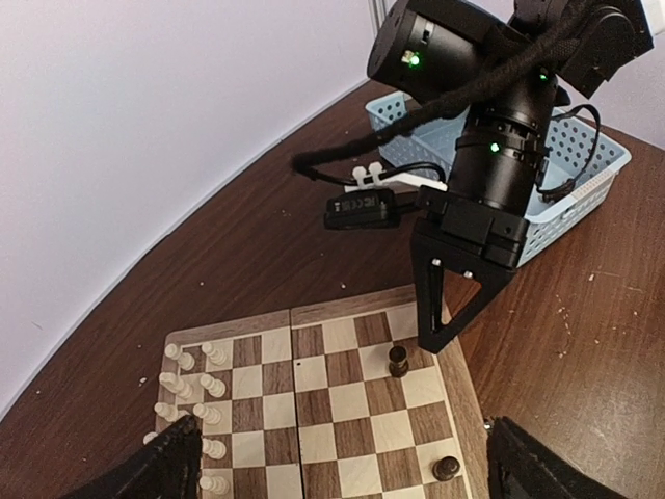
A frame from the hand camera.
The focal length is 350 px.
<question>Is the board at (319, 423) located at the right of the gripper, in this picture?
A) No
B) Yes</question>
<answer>A</answer>
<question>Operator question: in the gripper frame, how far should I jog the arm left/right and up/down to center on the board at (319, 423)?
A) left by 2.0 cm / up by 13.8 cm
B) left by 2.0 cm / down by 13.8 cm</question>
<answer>B</answer>
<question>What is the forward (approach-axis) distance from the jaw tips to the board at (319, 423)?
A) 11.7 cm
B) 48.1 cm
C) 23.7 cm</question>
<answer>A</answer>
